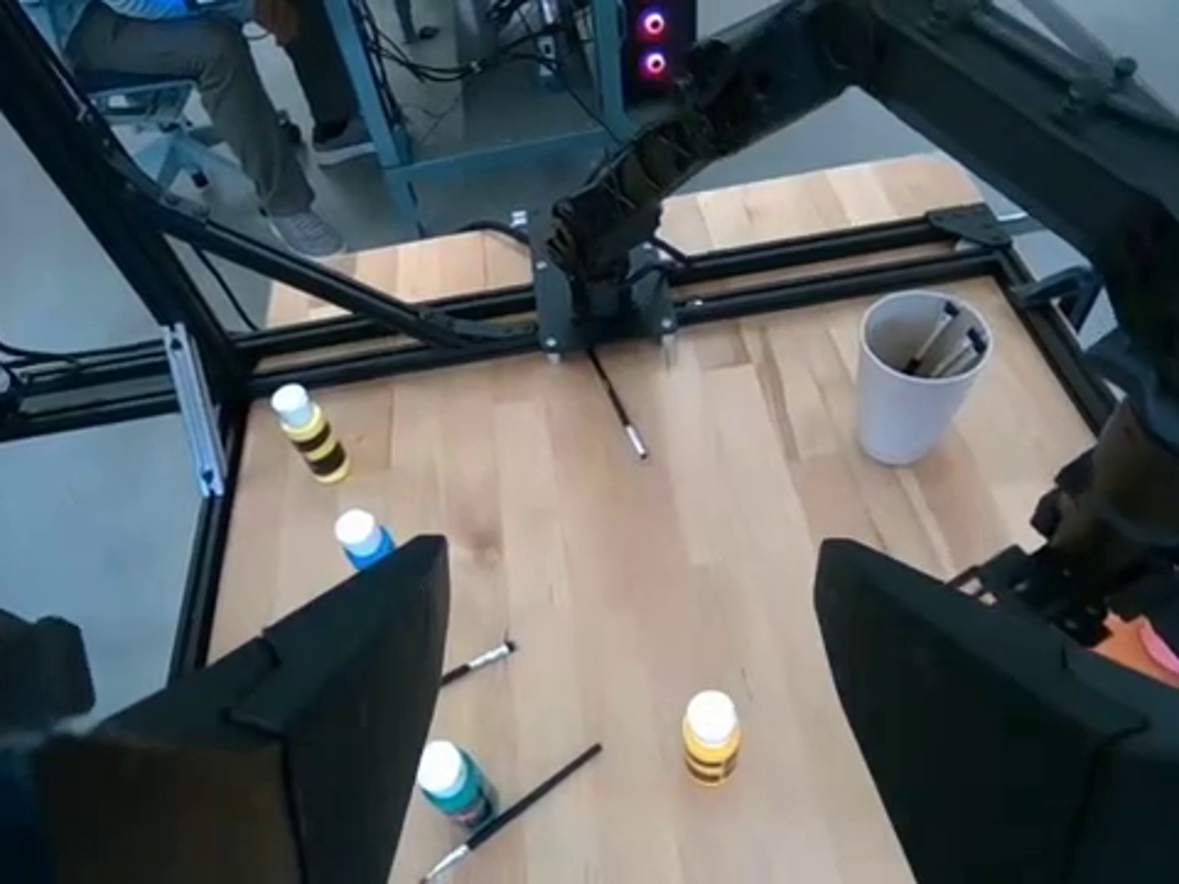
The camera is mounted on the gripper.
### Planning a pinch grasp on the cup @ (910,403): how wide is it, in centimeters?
7.5 centimeters

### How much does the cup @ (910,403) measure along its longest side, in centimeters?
12.5 centimeters

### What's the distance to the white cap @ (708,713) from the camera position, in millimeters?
442 millimeters

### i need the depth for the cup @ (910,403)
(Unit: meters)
0.557 meters

